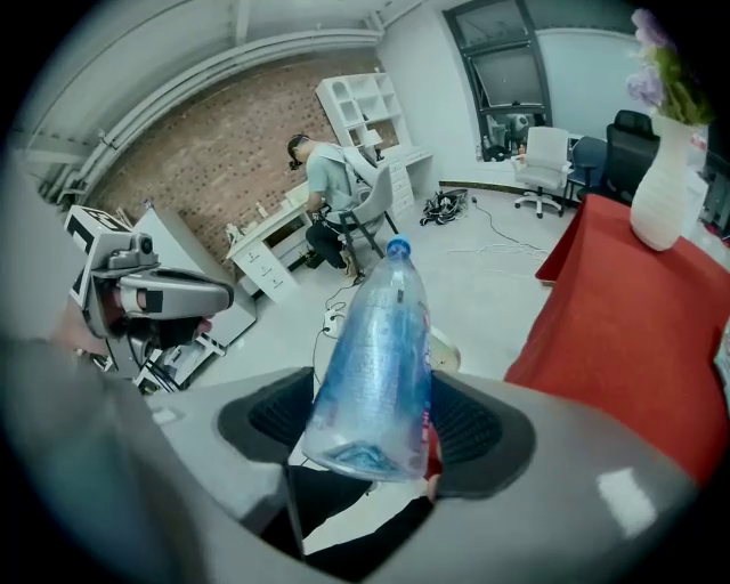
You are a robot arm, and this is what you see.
Distance of point 410,215 from the lens?
About 2119 millimeters from the camera.

How far away does point 389,325 sit from the point where this was shot?
Estimated at 91 millimeters.

From this vantage point, how far off is point 524,232?
The depth is 1203 millimeters.

Determine whether point 321,177 is positioned at a distance of less than 700 millimeters from the camera.
No

